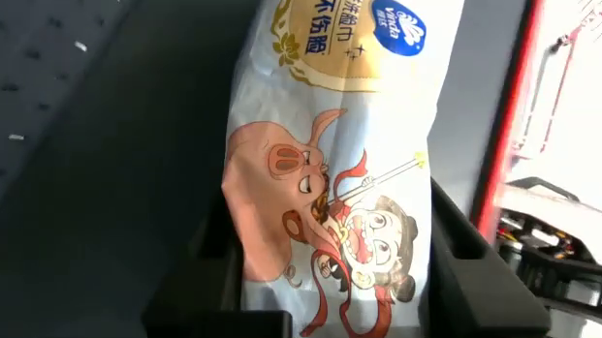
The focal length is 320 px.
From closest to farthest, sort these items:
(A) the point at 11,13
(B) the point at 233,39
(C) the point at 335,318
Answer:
(C) the point at 335,318, (A) the point at 11,13, (B) the point at 233,39

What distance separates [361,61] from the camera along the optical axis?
0.078 metres

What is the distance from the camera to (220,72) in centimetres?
24.4

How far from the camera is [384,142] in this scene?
7.3cm

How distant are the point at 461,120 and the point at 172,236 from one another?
0.214 metres

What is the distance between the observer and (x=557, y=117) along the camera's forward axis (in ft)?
4.003

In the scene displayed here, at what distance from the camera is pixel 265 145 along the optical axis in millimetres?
78

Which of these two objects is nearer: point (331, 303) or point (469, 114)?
point (331, 303)

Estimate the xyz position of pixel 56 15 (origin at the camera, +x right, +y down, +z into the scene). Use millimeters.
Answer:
(-161, -102, 211)

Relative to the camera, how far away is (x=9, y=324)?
0.200 metres

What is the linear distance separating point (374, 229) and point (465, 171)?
0.168 metres

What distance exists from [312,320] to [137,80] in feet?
0.771

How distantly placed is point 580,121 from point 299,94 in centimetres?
157.4

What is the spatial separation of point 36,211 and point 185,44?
15.9 cm

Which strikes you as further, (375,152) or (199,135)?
(199,135)

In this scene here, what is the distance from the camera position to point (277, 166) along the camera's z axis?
0.076 m

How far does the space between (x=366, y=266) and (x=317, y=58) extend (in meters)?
0.053

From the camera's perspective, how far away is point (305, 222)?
7.1 cm

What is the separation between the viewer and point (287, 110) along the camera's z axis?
81 millimetres

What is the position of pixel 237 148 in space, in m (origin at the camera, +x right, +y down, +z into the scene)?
(-0.016, -0.005, 0.081)

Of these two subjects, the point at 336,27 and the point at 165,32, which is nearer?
the point at 336,27

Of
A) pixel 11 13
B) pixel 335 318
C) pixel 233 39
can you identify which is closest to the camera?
pixel 335 318

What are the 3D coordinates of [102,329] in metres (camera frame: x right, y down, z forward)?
(-0.125, 0.101, 0.197)
